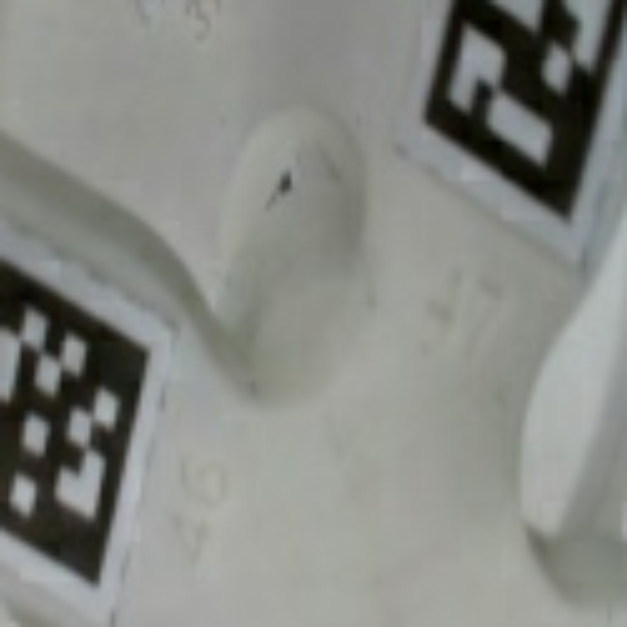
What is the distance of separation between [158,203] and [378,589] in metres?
0.118

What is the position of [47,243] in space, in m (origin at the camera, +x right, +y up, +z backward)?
(-0.032, 0.005, -0.092)

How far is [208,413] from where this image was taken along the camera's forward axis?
9.8cm

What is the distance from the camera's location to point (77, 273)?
93mm

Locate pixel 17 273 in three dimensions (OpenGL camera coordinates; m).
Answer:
(-0.036, 0.003, -0.092)

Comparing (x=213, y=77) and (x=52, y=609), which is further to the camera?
(x=213, y=77)

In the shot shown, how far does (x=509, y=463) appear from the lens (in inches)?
4.11

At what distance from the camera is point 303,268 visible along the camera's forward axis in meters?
0.122

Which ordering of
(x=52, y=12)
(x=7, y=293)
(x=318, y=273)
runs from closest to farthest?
(x=7, y=293), (x=318, y=273), (x=52, y=12)

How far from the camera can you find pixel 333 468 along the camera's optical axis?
0.101 metres

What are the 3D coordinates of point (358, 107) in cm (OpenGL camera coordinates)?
(1.2, 3.0, -20.9)

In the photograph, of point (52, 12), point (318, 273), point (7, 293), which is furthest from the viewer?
point (52, 12)

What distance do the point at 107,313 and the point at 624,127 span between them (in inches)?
2.46

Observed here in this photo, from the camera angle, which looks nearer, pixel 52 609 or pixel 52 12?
pixel 52 609

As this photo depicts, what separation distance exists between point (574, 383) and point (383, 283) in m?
0.143

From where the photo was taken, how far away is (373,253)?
9.8 centimetres

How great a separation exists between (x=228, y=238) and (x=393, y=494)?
113mm

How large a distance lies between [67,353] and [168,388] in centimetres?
1.3

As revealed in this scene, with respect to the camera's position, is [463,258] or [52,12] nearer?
[463,258]

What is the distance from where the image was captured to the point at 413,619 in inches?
4.20

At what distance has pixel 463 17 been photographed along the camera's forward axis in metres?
0.093

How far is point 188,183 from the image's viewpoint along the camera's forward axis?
0.206 meters
